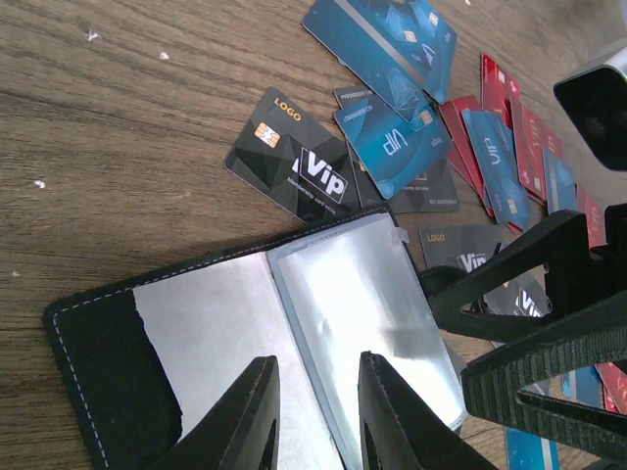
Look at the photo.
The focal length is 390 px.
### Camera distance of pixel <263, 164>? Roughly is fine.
17 cm

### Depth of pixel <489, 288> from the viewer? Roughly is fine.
17 cm

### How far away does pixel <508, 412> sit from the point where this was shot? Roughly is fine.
11 cm

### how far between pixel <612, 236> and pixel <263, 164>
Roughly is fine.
16 cm

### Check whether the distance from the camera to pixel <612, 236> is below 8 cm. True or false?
false

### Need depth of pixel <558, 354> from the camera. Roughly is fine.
10 cm

